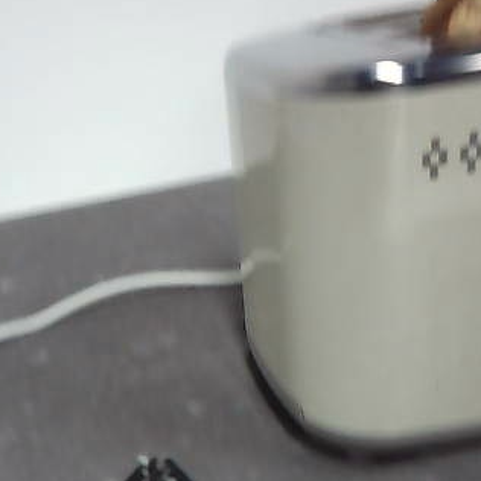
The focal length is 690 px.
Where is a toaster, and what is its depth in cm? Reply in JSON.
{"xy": [436, 197], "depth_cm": 24.4}
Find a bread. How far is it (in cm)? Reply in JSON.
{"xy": [475, 8], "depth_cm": 24.4}
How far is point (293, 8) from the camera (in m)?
0.723
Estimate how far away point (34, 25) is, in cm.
68.6
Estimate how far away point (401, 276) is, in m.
0.260
